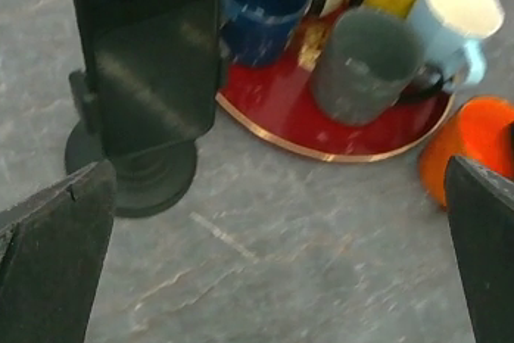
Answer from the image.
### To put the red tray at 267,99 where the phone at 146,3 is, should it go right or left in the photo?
left

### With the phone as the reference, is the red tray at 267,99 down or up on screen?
down

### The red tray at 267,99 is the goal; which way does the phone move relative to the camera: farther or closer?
farther

